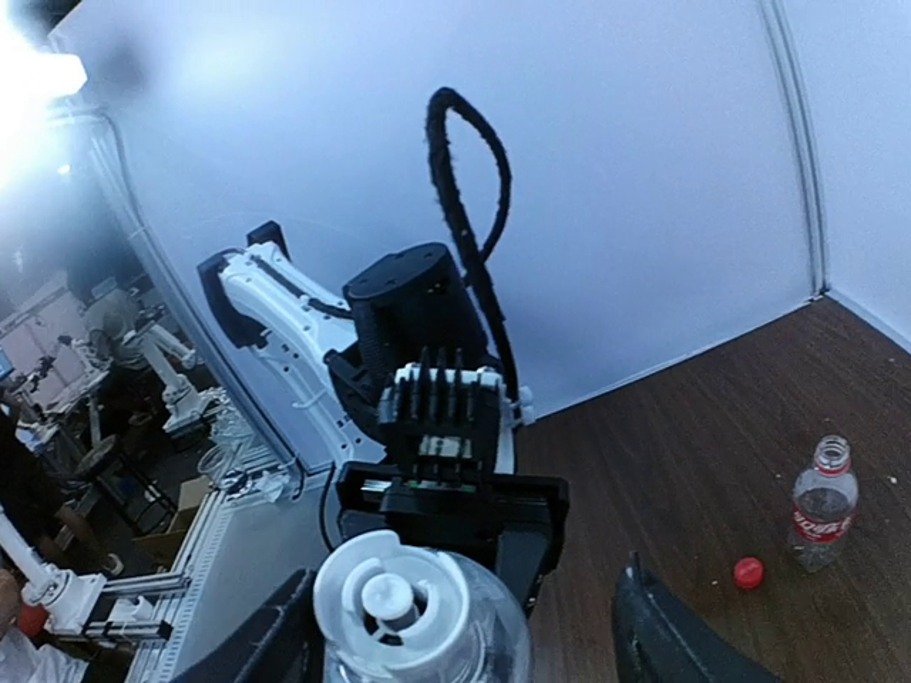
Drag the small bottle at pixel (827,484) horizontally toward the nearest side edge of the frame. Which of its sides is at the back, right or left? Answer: left
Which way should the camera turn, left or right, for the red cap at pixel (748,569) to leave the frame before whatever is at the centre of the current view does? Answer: left
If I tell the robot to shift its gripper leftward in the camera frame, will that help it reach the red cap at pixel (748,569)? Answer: no
